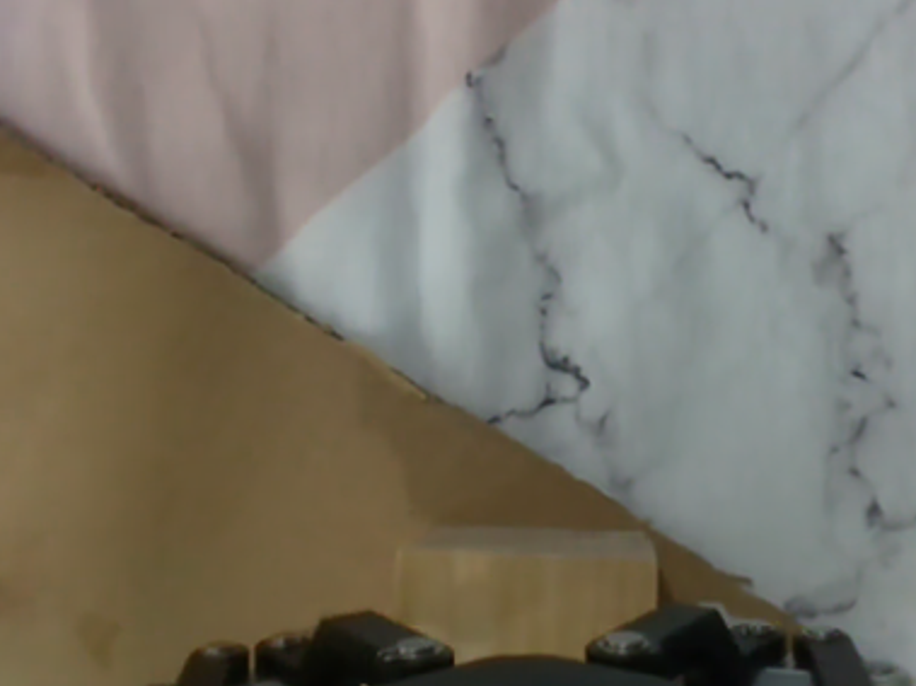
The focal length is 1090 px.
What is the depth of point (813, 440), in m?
0.306
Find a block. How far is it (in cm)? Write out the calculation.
Position in the image: (508, 590)
Edge pixels: (397, 595), (656, 595)
Apparent size = 656 − 397 = 259 px
Physical size ≈ 5.7 cm
Depth = focal length × physical size ÷ apparent size = 1090 × 5.7 ÷ 259 = 24.0 cm
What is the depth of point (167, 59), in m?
0.322
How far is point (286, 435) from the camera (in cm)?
30.7
